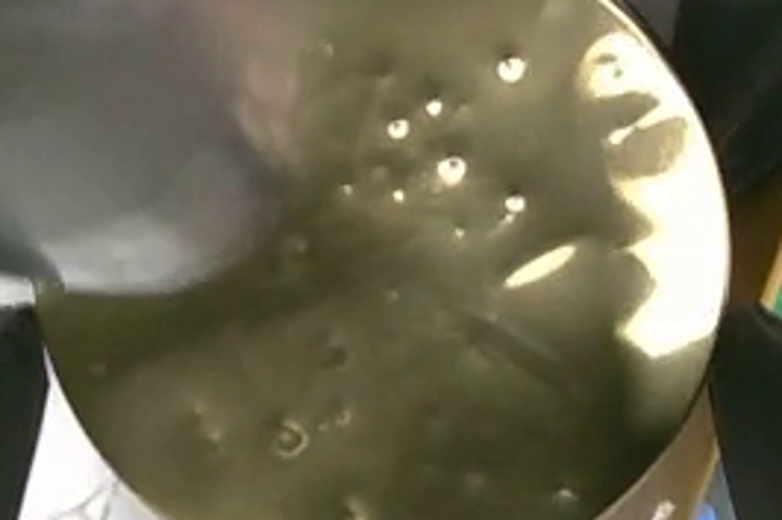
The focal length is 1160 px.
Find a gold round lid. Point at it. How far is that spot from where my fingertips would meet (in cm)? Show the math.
Where the fingertips would meet: at (372, 323), depth ≈ 14.9 cm
Gold round lid: at (460, 348), depth ≈ 13.4 cm
Forward = object depth - fingertip depth = 13.4 - 14.9 = -1.5 cm
Right of the fingertips ≈ 1.1 cm
Down from the fingertips ≈ 0.1 cm
Total distance = √(forward² + right² + down²) = √((-1.5)² + 1.1² + 0.1²) = 1.9 cm
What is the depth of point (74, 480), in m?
0.207
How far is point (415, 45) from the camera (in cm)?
13.1
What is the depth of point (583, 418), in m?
0.135
